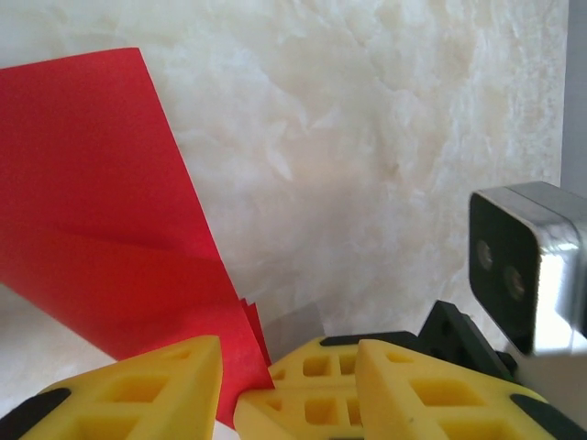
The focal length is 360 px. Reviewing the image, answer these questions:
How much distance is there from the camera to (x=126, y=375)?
7.0 centimetres

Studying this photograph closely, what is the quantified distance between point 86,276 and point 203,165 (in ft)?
0.175

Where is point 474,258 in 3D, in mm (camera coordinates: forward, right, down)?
(113, 59, 11)

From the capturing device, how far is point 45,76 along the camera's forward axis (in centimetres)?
9.6

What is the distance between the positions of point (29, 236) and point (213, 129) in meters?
0.068

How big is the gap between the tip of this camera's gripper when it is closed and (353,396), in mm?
29

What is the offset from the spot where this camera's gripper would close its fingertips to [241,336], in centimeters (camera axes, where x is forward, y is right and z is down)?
(3.2, -1.7, 0.5)

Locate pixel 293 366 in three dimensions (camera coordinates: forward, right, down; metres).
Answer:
(0.127, 0.002, 0.051)

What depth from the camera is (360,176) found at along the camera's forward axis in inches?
7.58

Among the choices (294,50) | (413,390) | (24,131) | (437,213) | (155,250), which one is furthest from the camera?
(437,213)

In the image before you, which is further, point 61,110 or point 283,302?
point 283,302

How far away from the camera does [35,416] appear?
5.6cm

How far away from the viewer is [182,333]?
4.84 inches

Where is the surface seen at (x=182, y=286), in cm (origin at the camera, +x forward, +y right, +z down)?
(12.1, -3.5, 2.1)

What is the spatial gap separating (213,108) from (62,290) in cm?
7.8

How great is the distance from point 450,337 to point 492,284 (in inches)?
1.33

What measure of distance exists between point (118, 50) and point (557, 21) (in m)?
0.497

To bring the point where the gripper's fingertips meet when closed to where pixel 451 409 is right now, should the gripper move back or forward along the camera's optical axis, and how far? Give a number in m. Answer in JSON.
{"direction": "back", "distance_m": 0.035}

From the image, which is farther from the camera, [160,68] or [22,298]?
[160,68]

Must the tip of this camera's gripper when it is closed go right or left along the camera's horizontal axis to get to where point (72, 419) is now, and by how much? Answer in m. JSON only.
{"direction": "left", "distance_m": 0.035}

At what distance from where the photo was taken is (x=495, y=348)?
338mm

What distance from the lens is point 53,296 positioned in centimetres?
10.3

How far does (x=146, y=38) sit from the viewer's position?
11.6cm

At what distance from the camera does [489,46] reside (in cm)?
29.0

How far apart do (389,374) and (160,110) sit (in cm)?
10.1

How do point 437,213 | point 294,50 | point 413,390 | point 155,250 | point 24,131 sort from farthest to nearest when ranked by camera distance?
1. point 437,213
2. point 294,50
3. point 155,250
4. point 24,131
5. point 413,390
